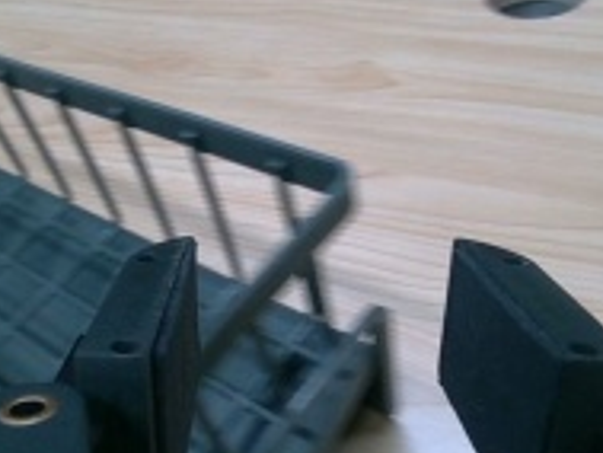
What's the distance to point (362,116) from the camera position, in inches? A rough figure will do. approx. 13in
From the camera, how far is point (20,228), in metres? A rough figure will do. approx. 0.25m
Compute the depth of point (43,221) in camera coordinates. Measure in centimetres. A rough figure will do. approx. 25cm
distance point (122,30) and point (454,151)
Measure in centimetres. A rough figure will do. approx. 24cm
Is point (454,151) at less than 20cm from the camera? no
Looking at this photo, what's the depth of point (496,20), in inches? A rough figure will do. approx. 14in
